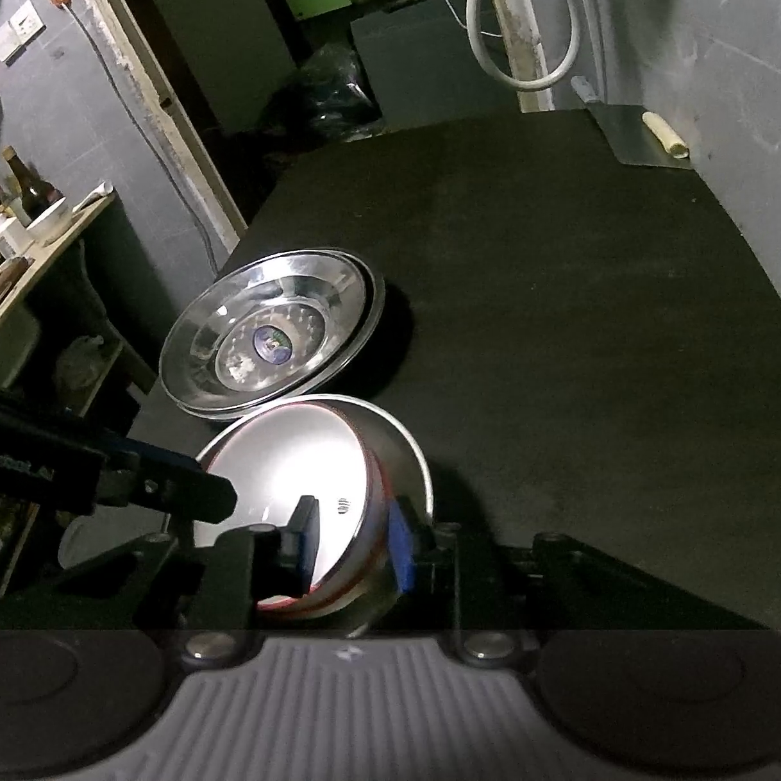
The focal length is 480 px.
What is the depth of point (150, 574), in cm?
7.3
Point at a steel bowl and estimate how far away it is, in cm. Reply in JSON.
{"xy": [272, 322], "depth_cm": 35.7}
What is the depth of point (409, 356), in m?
0.302
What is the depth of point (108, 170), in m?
0.943
